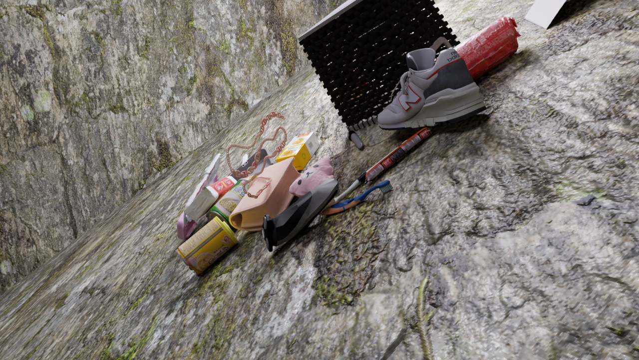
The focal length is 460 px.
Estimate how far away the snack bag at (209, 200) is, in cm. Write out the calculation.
Edge pixels: (187, 218), (230, 176)
Actual size ≈ 14.5 cm
Size in pixels = √((230 − 187)² + (218 − 176)²) = 60 px
Depth = focal length × actual size ÷ size in pixels = 460 × 14.5 ÷ 60 = 111.2 cm
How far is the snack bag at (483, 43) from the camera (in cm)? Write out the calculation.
Edge pixels: (462, 58), (516, 23)
Actual size ≈ 12.0 cm
Size in pixels = √((516 − 462)² + (58 − 23)²) = 64 px
Depth = focal length × actual size ÷ size in pixels = 460 × 12.0 ÷ 64 = 86.2 cm
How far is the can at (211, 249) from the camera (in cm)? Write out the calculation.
Edge pixels: (185, 263), (230, 226)
Actual size ≈ 11.2 cm
Size in pixels = √((230 − 185)² + (263 − 226)²) = 58 px
Depth = focal length × actual size ÷ size in pixels = 460 × 11.2 ÷ 58 = 88.8 cm
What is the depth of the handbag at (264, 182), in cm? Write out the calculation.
Edge pixels: (267, 114), (272, 217)
Actual size ≈ 20.4 cm
Size in pixels = √((272 − 267)² + (217 − 114)²) = 103 px
Depth = focal length × actual size ÷ size in pixels = 460 × 20.4 ÷ 103 = 91.1 cm
